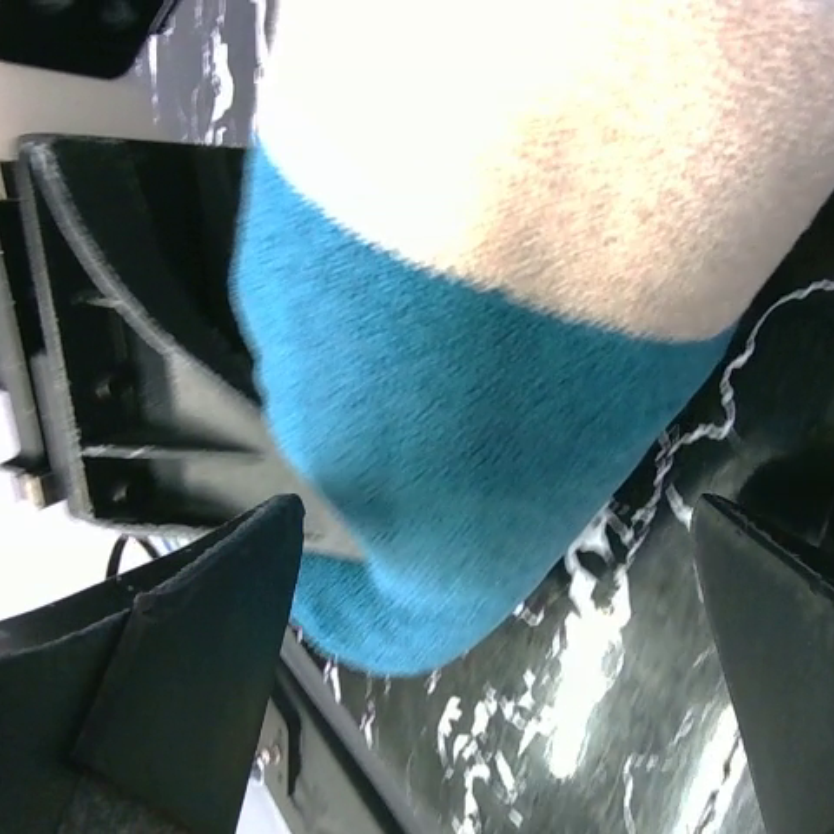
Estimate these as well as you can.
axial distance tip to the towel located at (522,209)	0.6 centimetres
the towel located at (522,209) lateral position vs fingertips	0.4 centimetres to the right
